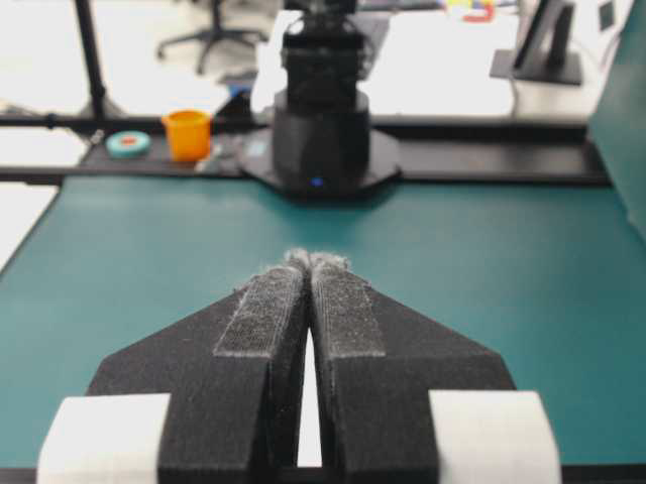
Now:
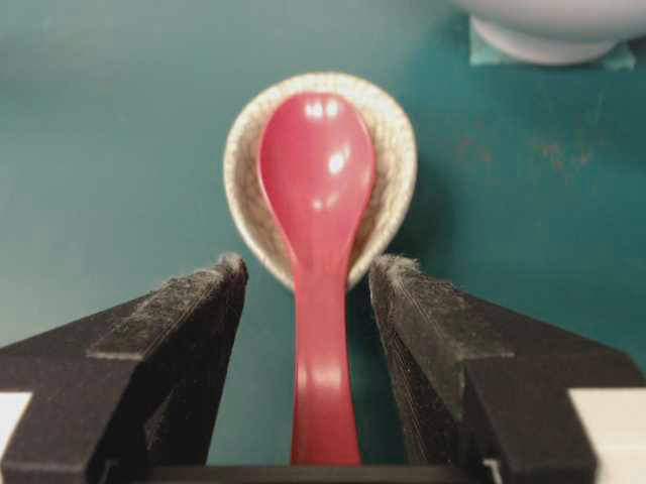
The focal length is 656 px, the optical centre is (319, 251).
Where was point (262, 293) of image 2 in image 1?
out of view
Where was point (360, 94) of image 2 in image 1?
out of view
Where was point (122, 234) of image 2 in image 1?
out of view
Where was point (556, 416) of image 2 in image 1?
on the gripper
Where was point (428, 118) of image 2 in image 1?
out of view
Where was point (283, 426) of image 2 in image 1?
out of view
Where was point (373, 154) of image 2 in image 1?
out of view
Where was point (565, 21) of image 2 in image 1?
out of view
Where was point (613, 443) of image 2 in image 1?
on the gripper
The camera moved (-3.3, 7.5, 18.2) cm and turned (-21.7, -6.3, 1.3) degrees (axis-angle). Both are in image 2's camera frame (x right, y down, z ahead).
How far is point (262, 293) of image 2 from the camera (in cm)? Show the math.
Same point in image 1: out of view, so can't triangulate
Depth by eye ≈ 21.5 cm
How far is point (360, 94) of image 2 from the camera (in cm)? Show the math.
Same point in image 1: out of view, so can't triangulate
Depth by eye ≈ 22.5 cm
